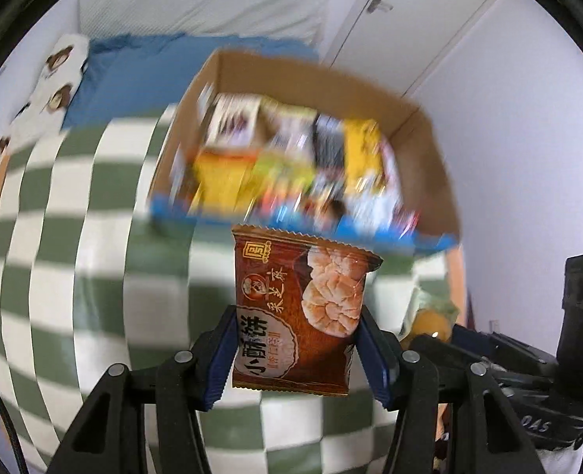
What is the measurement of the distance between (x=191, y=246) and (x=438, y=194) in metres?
0.34

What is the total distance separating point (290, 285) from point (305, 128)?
1.006 ft

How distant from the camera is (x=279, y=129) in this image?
32.3 cm

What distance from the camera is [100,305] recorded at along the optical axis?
21.5 cm

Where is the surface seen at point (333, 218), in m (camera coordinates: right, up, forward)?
(0.055, 0.024, 0.314)

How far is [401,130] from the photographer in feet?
1.23

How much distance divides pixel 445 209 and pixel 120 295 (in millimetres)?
428

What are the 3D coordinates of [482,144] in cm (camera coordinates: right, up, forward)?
(136.8, 68.6, 125.1)

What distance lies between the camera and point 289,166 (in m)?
0.31

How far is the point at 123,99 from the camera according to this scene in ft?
2.24

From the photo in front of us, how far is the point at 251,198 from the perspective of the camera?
286 millimetres

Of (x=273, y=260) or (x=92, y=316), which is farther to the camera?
(x=92, y=316)

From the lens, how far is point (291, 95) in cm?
34.3

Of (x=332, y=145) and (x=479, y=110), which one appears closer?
(x=332, y=145)

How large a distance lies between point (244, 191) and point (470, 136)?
187.6cm

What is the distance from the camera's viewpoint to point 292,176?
300mm

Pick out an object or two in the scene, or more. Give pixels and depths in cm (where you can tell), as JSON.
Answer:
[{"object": "door", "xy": [412, 27]}, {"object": "green-and-white checked cloth", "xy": [78, 255]}, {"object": "open cardboard box", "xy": [231, 72], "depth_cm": 29.6}, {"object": "blue pillow", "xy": [137, 62]}, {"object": "brown snack packet", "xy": [300, 310], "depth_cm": 9.8}]

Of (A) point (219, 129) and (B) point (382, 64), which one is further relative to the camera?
(B) point (382, 64)
